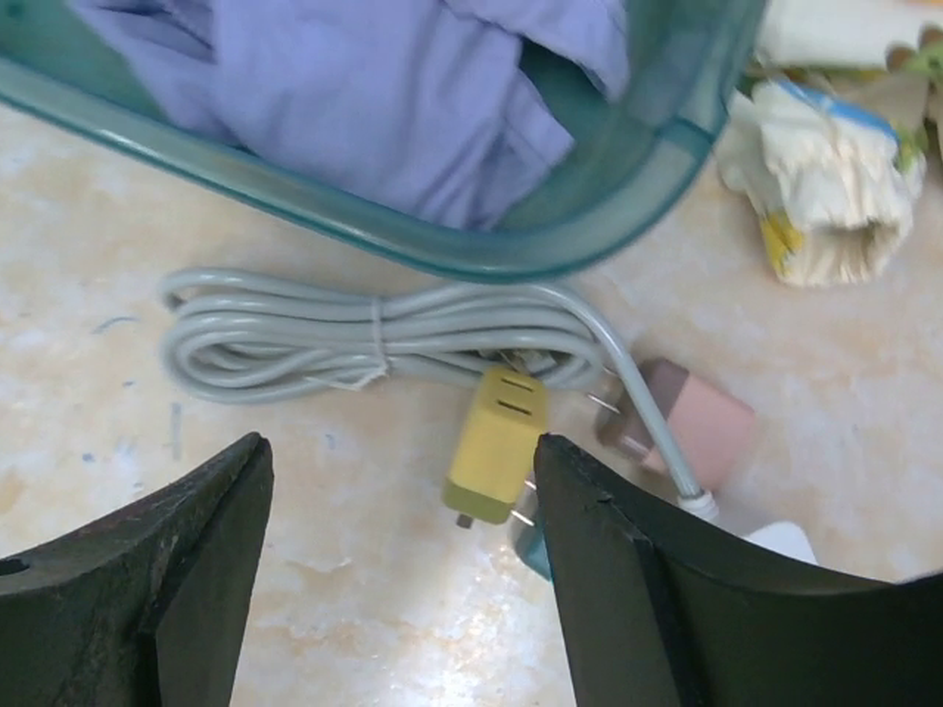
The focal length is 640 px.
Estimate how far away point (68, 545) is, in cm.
8.3
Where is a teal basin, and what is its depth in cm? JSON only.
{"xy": [507, 251], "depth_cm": 19.6}
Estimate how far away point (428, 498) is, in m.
0.268
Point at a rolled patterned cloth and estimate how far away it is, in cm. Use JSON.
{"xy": [833, 178], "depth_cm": 23.3}
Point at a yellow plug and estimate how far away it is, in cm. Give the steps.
Location: (495, 444)
Edges: (471, 515), (523, 375)
Apparent size = √((523 - 471)² + (515 - 375)²) = 149 px
Actual size ≈ 5.7 cm
Depth = focal length · actual size / apparent size = 640 · 5.7 / 149 = 24.5 cm
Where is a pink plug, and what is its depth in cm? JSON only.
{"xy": [697, 420], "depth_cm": 24.6}
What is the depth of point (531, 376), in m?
0.251
